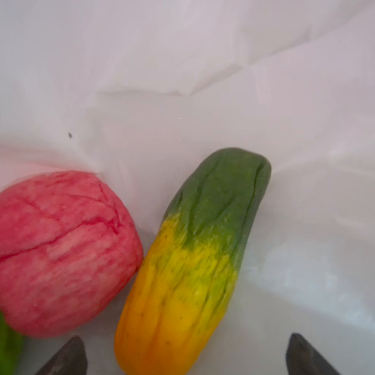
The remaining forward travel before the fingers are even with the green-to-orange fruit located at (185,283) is 0.9 in.
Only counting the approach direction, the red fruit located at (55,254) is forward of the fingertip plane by 1.0 in.
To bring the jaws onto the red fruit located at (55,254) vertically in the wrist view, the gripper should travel 0.8 in up.
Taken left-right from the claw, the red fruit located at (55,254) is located 2.1 in to the left.
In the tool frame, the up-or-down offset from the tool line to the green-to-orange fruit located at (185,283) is 0.4 in up.
